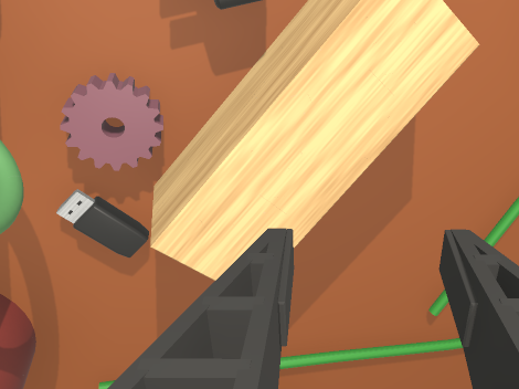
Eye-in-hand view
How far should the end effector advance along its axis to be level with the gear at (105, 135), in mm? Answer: 96 mm.
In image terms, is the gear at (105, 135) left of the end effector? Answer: Yes.
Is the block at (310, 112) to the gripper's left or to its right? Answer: Left.
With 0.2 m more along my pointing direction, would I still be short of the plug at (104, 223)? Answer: No.
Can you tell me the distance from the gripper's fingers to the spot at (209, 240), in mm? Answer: 98 mm.
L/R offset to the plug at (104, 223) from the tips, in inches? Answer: 4.4 in to the left.
